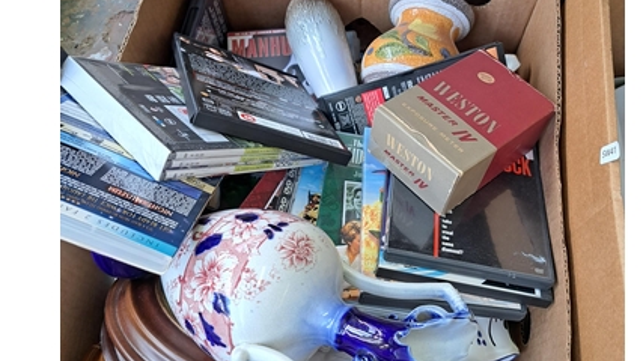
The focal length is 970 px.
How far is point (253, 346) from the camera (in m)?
0.671
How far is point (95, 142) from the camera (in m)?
0.760
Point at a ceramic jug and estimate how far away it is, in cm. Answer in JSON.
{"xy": [306, 312], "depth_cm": 68.8}
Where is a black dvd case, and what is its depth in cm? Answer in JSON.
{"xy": [478, 230], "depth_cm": 82.6}
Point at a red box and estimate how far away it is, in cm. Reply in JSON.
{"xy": [458, 130], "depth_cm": 80.4}
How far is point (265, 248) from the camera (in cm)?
69.6
